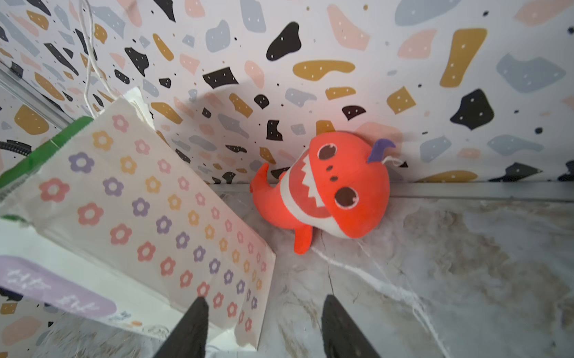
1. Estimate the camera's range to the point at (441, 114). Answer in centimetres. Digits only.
25.6
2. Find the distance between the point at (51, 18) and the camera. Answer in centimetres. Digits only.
31.4
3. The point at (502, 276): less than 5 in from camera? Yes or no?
No.
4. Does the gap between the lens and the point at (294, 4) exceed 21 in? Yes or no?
No.
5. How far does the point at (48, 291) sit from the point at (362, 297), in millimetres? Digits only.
277
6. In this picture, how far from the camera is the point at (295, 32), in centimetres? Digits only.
23.6
